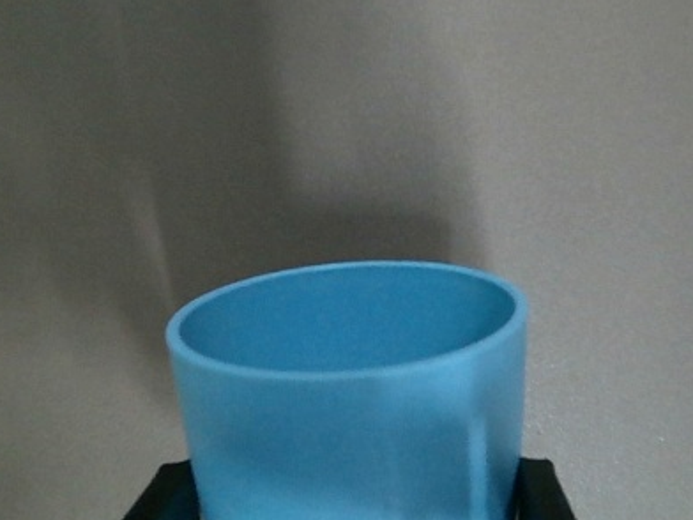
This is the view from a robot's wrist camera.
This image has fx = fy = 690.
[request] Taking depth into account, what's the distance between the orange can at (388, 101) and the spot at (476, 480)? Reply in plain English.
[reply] I don't see the orange can anywhere in the frame.
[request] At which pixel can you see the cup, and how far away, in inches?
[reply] (347, 469), 4.9 inches
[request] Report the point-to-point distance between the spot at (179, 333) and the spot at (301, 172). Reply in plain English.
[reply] Going straight from the spot at (179, 333) to the spot at (301, 172) covers 2.4 inches.
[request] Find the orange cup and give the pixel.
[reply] No orange cup in view, so I can't say.
